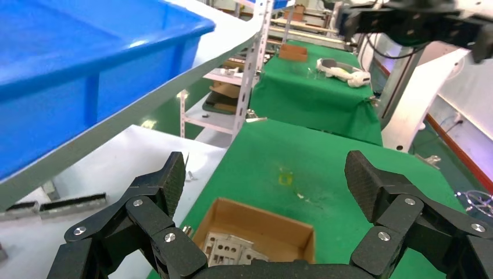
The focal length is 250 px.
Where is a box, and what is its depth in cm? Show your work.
Pixel: (293, 52)
Edge pixels: (280, 50), (307, 55)
Apparent size = √((307 − 280)² + (55 − 50)²) = 27 px
True size ≈ 17.4 cm
Depth = focal length × true size ÷ apparent size = 250 × 17.4 ÷ 27 = 161.1 cm
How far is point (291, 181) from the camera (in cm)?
60.9
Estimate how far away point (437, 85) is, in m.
1.630
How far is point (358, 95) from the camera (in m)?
1.267
